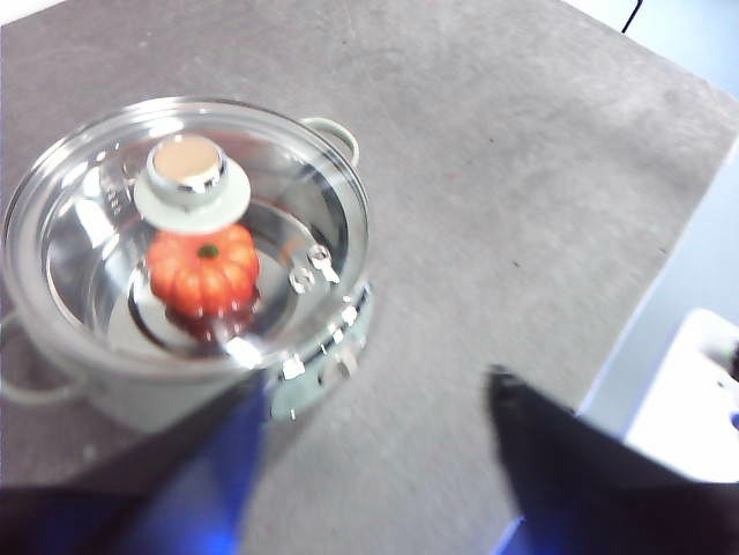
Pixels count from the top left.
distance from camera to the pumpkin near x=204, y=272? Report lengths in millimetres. About 382 mm.
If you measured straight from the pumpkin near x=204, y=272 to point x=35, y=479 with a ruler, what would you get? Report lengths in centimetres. Approximately 20.8 cm.
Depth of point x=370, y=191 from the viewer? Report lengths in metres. 0.588 m or so.
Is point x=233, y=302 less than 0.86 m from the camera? yes
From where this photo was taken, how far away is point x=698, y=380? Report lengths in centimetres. Looks like 50.0 cm.
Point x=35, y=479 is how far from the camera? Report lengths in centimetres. It's about 39.9 cm away.
